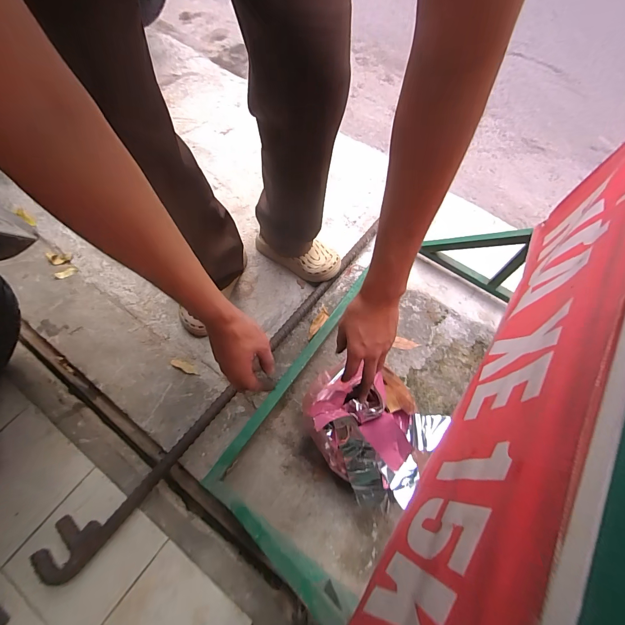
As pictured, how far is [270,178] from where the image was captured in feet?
2.12

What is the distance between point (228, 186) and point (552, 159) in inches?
47.08

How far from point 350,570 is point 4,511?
0.62 metres

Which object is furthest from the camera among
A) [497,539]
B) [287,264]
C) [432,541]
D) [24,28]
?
[287,264]

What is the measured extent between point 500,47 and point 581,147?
1360 mm

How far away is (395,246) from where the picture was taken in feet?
1.24

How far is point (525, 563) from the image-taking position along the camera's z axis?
19.9 centimetres

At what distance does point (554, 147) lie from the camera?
124.4 centimetres

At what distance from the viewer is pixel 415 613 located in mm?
285

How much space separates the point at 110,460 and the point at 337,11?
819 millimetres

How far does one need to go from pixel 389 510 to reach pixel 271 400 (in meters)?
0.30

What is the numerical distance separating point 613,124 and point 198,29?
1.80 meters

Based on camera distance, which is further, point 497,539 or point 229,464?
point 229,464

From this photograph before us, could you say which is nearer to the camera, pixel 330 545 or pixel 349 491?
pixel 330 545

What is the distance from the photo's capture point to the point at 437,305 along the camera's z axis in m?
0.84

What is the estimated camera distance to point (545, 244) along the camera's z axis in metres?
0.61

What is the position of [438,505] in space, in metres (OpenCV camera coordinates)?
(0.145, 0.222, 0.375)

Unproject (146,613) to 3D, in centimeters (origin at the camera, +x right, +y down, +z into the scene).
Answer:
(-27.0, 49.0, 53.0)

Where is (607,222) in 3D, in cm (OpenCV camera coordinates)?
(37.8, -11.6, 41.8)

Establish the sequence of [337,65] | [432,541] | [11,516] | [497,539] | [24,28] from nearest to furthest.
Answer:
1. [24,28]
2. [497,539]
3. [432,541]
4. [337,65]
5. [11,516]

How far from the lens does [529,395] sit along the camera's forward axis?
34.1 centimetres

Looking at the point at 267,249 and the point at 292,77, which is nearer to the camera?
the point at 292,77

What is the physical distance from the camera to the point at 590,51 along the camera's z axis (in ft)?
4.62
